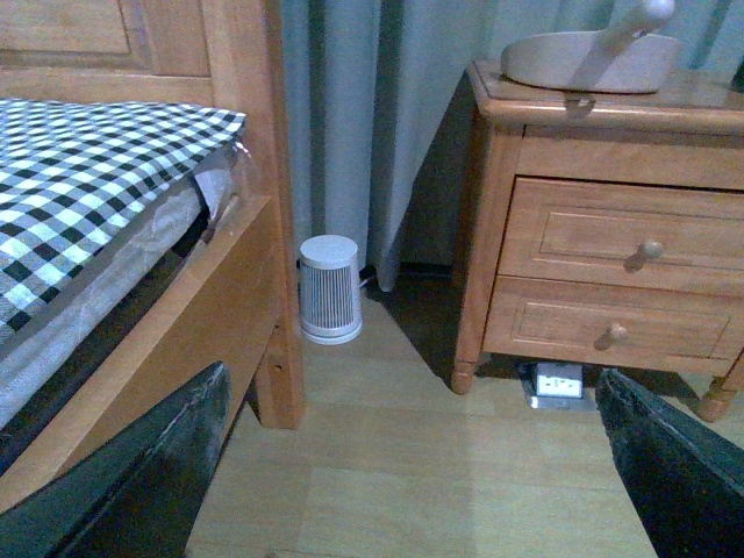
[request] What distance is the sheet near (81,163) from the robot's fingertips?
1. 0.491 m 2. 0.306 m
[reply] 2
